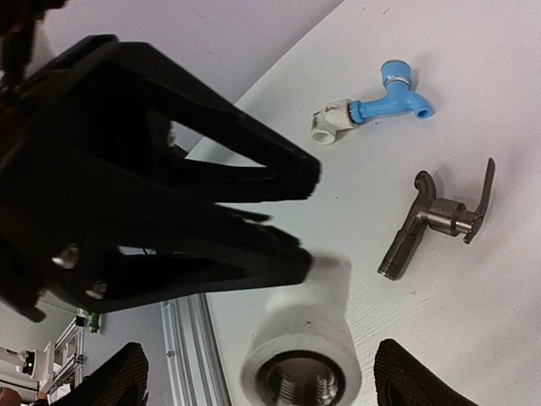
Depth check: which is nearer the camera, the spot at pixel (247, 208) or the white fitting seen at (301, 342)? The white fitting seen at (301, 342)
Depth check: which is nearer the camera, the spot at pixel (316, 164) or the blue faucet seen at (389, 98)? The spot at pixel (316, 164)
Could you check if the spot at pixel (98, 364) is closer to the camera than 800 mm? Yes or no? Yes
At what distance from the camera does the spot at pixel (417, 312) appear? 22.8 cm
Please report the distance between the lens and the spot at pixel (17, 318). 141.1 cm
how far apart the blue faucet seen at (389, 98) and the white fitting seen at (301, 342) 31.4 cm
